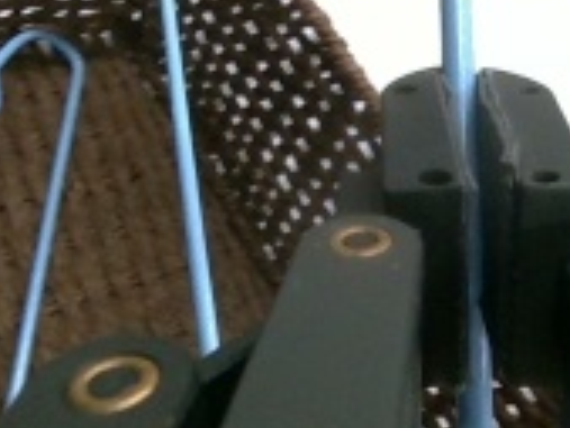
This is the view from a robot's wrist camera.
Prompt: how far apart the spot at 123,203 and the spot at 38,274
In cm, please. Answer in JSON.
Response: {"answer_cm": 4.9}

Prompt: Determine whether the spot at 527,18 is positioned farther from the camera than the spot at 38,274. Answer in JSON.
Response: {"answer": true}

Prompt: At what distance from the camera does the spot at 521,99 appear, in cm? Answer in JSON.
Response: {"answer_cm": 10.2}

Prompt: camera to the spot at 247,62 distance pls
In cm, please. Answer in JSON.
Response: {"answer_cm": 30.6}

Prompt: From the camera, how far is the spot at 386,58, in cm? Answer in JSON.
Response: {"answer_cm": 47.4}

